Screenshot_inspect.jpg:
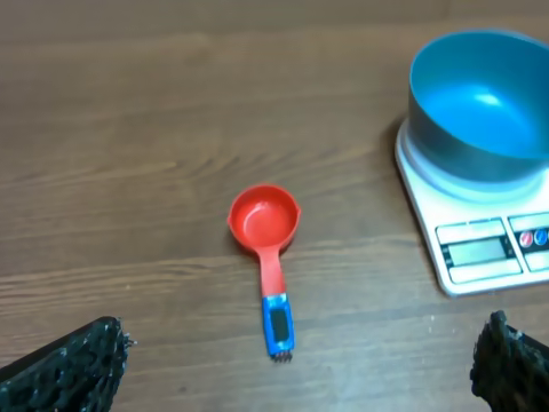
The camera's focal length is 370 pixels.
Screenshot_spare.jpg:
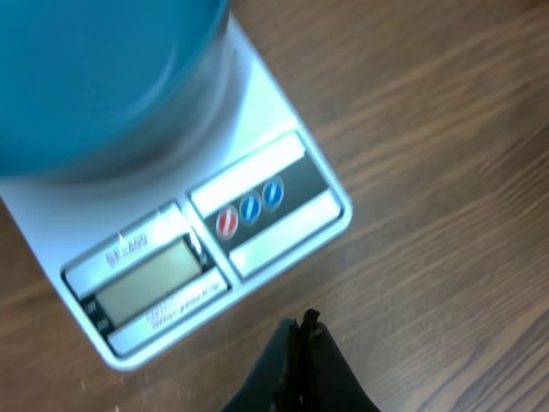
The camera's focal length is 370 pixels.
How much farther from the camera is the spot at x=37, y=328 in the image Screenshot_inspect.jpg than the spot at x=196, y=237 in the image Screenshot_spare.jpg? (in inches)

5.2

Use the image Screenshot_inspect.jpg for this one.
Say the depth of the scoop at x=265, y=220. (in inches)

14.4

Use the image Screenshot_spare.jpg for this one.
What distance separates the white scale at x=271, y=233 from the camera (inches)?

7.9

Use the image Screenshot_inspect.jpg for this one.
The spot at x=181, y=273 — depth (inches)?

13.8

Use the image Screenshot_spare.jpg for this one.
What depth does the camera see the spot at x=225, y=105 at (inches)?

7.9

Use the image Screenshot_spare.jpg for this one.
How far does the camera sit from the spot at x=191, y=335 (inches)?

8.3

